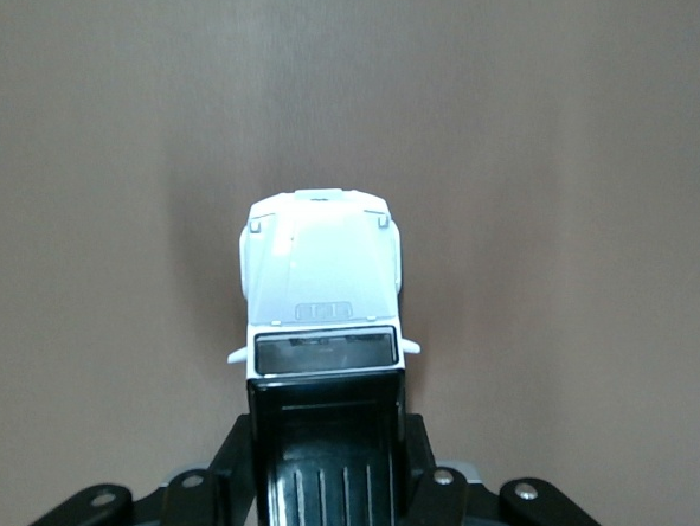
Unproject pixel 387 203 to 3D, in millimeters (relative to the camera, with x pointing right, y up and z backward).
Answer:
(14, 22, -168)

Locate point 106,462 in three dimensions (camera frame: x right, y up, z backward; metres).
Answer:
(-0.092, -0.075, -0.174)

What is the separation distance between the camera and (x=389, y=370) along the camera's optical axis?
125 millimetres

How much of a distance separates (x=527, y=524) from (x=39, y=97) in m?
0.195

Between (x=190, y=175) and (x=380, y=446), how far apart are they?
0.111 meters

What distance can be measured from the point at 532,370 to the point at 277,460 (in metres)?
0.106

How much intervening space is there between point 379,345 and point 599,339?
10.2cm

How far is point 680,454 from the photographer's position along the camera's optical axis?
0.182 metres

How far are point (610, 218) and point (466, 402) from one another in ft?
0.293

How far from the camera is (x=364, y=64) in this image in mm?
163

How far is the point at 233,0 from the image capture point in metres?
0.159

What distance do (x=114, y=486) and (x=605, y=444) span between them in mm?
176

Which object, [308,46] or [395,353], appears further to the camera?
[308,46]

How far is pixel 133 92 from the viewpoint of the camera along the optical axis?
0.161 meters

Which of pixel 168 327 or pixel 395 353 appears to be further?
pixel 168 327

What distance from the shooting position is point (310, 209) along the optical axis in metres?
0.134

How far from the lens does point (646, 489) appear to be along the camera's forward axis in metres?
0.184

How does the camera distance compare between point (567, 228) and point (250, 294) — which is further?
point (567, 228)

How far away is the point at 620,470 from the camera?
18.2cm

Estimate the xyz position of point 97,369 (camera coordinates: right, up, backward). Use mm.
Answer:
(-93, -39, -170)

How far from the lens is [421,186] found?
0.550 ft
